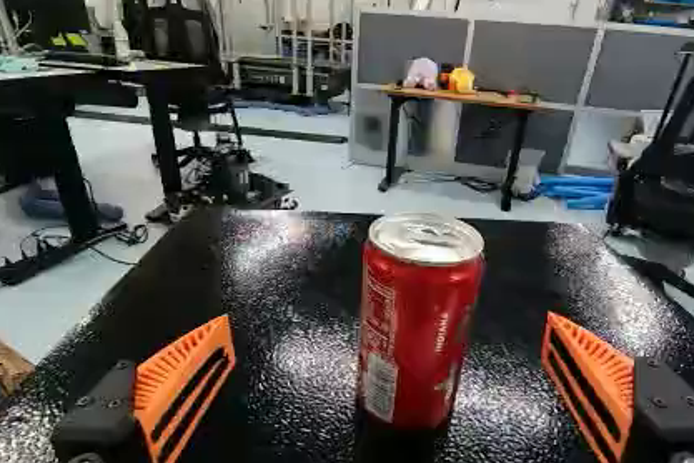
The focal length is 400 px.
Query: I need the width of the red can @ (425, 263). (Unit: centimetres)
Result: 5.3 cm
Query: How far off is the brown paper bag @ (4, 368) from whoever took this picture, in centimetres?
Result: 86.2 cm
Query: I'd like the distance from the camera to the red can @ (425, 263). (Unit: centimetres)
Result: 17.8 cm
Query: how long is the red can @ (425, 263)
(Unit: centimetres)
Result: 11.7 cm
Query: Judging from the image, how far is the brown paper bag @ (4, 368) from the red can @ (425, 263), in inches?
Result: 44.4 in
